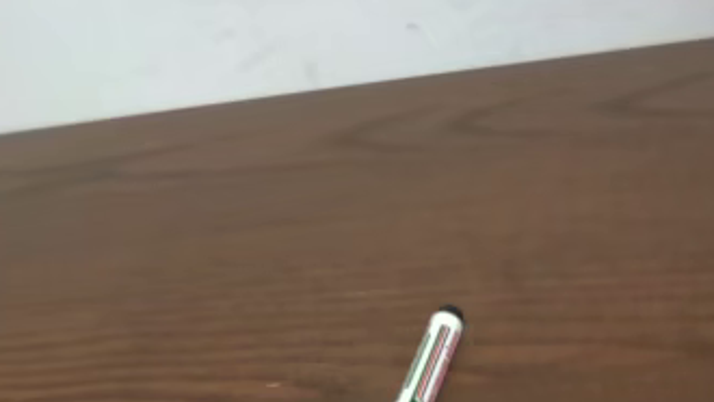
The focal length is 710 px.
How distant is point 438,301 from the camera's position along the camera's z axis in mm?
358

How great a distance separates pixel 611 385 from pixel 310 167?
26.8 centimetres

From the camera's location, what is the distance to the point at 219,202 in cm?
47.8

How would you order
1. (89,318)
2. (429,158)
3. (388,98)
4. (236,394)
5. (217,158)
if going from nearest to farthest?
(236,394)
(89,318)
(429,158)
(217,158)
(388,98)

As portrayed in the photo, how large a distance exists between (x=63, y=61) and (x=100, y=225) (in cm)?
20.1

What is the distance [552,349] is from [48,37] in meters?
0.485

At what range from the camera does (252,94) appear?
0.614 meters

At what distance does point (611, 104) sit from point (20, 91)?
0.490 meters

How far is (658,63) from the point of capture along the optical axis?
562 millimetres

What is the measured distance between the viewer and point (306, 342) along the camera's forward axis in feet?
1.135

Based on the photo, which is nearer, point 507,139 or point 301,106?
point 507,139

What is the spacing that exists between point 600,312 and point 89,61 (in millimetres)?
467

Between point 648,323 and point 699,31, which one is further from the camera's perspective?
point 699,31

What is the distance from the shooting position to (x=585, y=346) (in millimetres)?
316

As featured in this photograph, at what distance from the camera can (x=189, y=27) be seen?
58.4 cm

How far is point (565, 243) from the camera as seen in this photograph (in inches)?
15.09

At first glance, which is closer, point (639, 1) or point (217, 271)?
point (217, 271)

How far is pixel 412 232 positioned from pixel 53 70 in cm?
37.2

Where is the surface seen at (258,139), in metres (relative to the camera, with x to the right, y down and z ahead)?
(-0.077, -0.048, 0.553)

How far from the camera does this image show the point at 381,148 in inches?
20.03

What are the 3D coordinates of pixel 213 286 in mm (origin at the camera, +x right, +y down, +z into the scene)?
(-82, 49, 397)

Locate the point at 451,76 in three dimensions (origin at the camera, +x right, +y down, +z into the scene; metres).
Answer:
(0.079, -0.105, 0.601)

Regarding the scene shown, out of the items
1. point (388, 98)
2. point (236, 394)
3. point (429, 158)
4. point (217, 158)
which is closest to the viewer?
point (236, 394)
